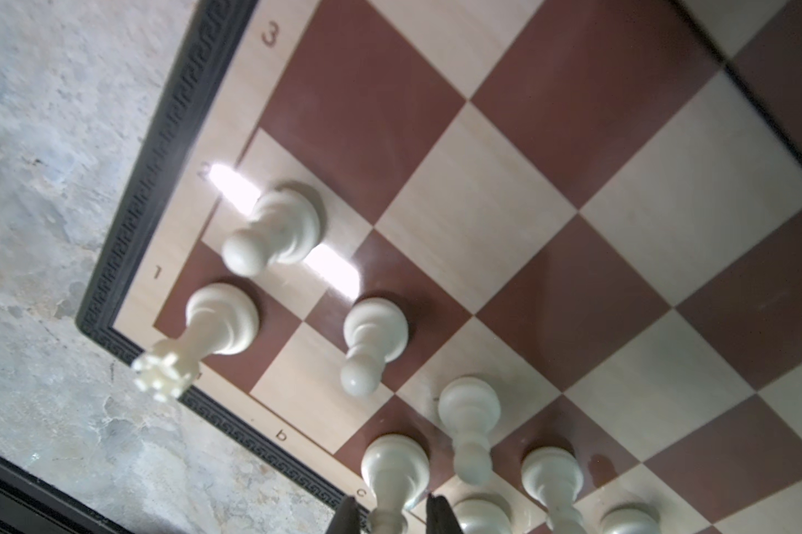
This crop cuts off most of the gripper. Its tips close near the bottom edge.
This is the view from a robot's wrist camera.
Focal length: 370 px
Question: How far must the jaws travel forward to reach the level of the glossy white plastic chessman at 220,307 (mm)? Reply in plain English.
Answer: Ignoring sideways offset, the glossy white plastic chessman at 220,307 is ahead of the fingertips along the tool axis by 19 mm.

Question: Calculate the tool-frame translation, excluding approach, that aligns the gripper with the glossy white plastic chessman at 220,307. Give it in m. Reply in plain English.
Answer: To line the gripper up with the glossy white plastic chessman at 220,307 in its own frame, it should move 0.040 m to the left and 0.046 m up.

